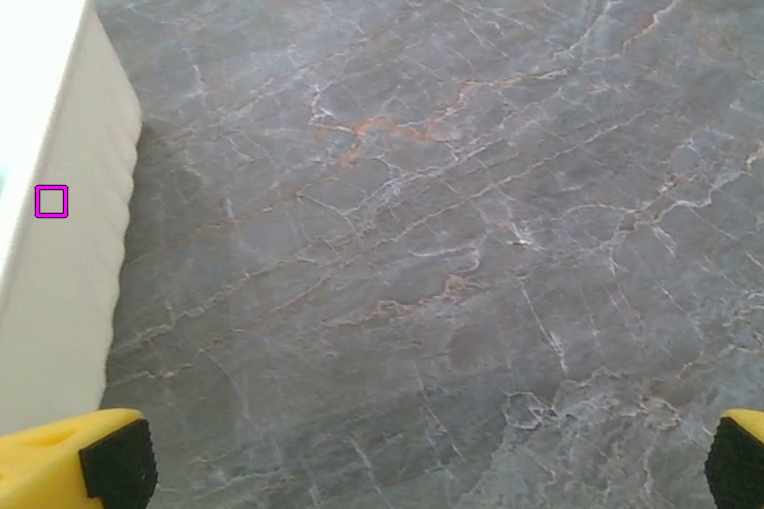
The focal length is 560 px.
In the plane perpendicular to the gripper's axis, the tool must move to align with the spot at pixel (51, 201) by ten centimetres left and two centimetres up.
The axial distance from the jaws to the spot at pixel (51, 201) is six centimetres.
